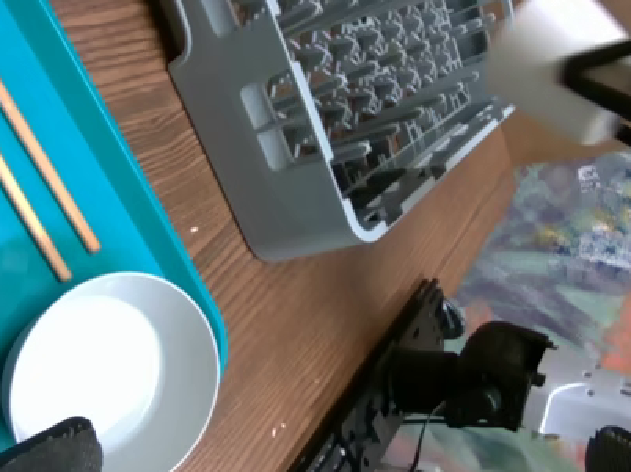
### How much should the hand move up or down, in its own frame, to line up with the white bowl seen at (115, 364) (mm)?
down: 121mm

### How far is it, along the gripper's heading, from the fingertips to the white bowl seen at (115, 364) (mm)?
183mm

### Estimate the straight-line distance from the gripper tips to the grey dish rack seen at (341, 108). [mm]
425mm

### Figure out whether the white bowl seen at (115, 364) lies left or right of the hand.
left

